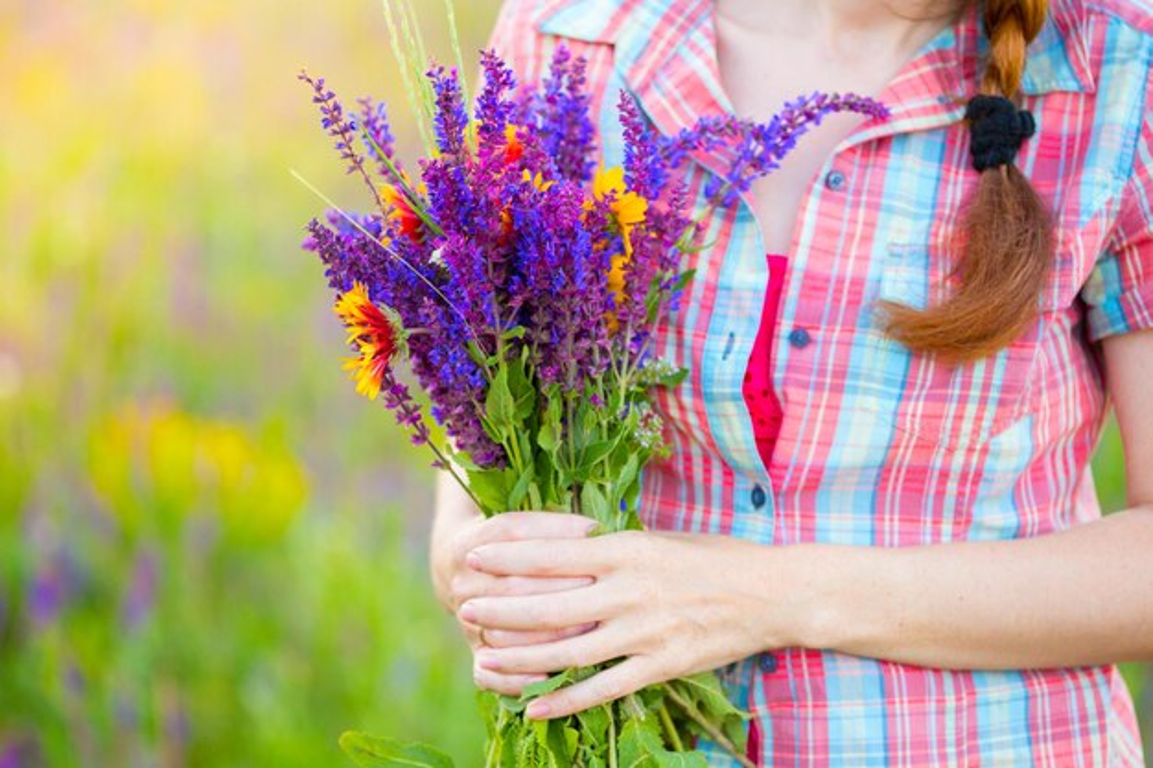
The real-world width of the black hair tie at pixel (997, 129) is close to 3.8 centimetres.
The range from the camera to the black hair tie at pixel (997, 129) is 114.9 centimetres.
